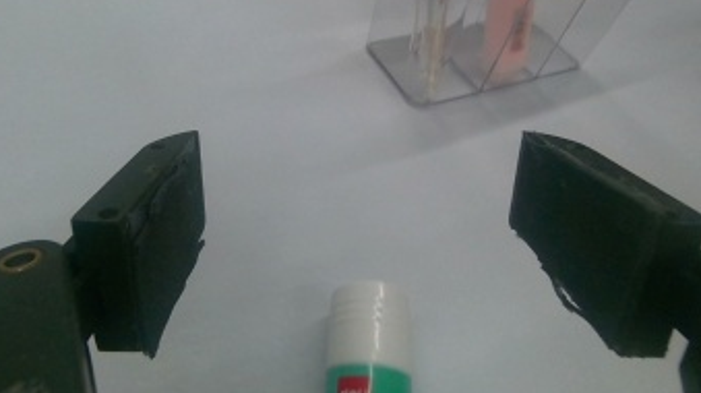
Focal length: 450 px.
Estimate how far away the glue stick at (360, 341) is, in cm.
13.6
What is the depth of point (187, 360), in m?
0.14
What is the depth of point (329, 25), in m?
0.28
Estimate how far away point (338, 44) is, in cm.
26.7
